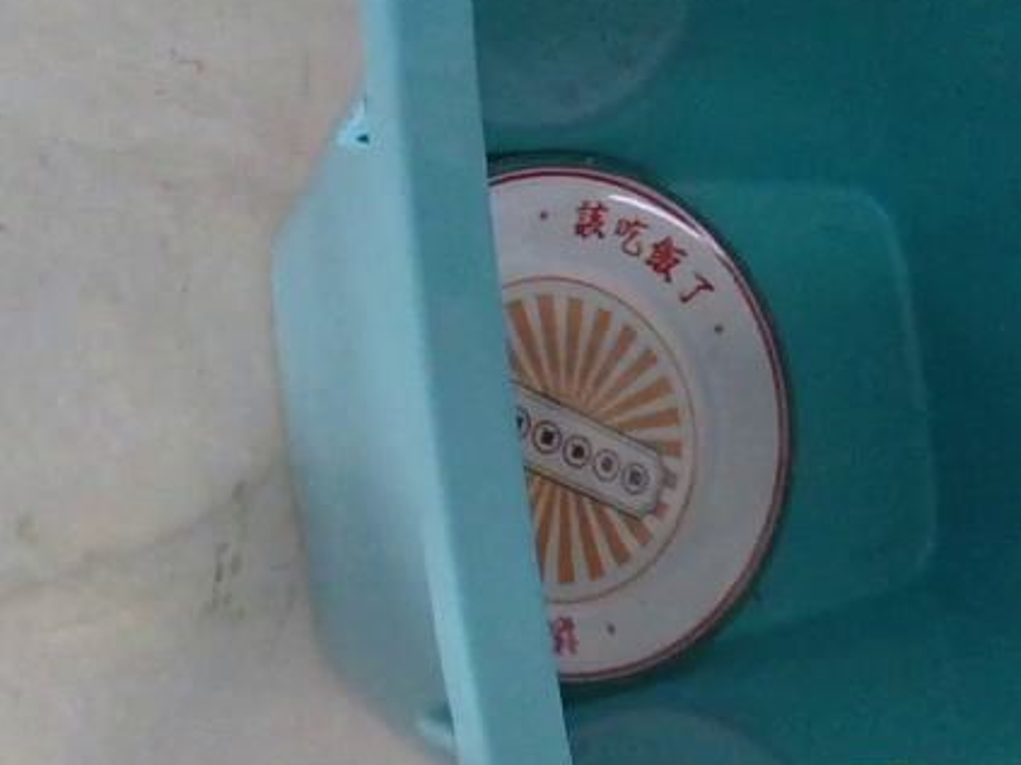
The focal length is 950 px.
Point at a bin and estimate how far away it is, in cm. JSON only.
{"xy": [884, 80], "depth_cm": 31.7}
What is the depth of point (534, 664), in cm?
13.8
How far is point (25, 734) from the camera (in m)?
0.271
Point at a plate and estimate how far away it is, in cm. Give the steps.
Position in the image: (650, 387)
Opposite edges: (623, 176), (680, 650)
Apparent span = √((680 - 623)² + (650 - 176)²) = 477 px
Physical span ≈ 16.7 cm
Depth = focal length · physical span / apparent span = 950 · 16.7 / 477 = 33.3 cm
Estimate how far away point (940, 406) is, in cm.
41.1
